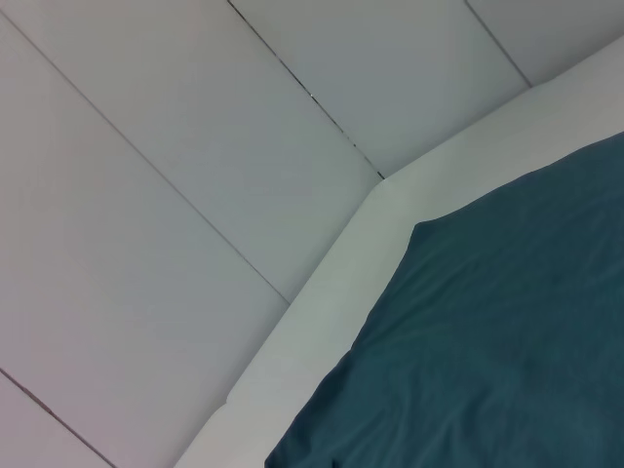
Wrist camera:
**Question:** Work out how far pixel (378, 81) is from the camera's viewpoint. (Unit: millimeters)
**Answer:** Roughly 1126 mm.

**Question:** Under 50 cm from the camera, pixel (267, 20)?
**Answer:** no

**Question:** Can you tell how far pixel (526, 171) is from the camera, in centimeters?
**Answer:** It's about 72.8 cm away.

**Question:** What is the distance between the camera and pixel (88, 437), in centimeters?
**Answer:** Somewhere near 82.9 cm.

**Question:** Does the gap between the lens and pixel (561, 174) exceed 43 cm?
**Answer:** yes

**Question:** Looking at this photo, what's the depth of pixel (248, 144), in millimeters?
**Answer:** I'd say 1116 mm.

